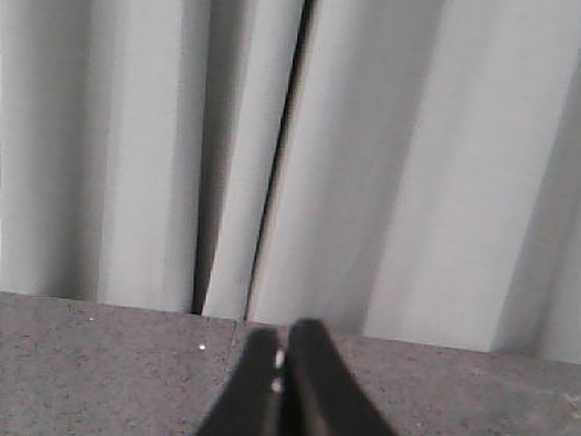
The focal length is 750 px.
- what is distance of pixel [377, 302] to the camera
(in inches) Round it.
= 30
- Of the two, pixel [118, 194] and pixel [569, 22], which one is farther back?
= pixel [118, 194]
- Can you tell how far pixel [63, 5] is from the camera (inches)? Round it.
= 25
- Could you estimate how far pixel [514, 378] is from the camera (inches)? Round it.
= 27
- At what distance from the camera does pixel [519, 419] appear (inches)? Round it.
= 25
